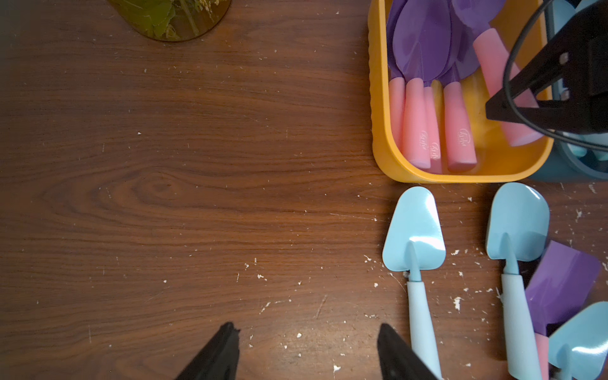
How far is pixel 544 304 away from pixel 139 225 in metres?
0.475

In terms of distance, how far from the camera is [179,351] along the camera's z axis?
23.0 centimetres

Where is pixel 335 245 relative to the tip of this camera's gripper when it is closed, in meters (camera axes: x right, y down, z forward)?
(0.037, 0.001, 0.153)

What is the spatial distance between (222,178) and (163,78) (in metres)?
0.133

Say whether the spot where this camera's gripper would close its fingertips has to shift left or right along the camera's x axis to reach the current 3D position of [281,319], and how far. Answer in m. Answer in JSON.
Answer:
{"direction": "left", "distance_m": 0.025}

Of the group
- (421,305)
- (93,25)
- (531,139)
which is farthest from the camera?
(93,25)

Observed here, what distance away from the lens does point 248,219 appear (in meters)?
0.245

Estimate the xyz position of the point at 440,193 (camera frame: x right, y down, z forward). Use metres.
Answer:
(0.167, -0.007, 0.261)

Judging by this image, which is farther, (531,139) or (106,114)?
(106,114)

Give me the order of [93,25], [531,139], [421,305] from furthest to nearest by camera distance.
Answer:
[93,25] > [421,305] > [531,139]

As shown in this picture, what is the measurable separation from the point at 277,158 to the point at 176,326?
0.207 m

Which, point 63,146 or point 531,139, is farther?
point 63,146

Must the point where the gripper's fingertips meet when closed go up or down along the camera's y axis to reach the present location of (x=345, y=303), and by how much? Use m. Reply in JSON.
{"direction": "down", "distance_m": 0.061}

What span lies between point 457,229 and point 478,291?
7.3cm

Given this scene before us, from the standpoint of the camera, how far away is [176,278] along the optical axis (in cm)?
23.5

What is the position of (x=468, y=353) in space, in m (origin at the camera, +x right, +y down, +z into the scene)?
(0.193, 0.169, 0.248)

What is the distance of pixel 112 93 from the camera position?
9.72 inches

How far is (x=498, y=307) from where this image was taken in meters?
0.254

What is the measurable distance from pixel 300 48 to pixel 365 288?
0.931ft

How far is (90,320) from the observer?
0.745 ft

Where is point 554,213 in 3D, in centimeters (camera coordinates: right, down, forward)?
(31.9, 1.6, 26.9)

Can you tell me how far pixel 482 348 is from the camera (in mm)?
249

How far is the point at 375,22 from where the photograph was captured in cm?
21.9

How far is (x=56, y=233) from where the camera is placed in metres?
0.232

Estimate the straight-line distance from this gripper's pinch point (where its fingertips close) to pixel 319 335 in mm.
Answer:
172

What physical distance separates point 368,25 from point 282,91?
0.124m
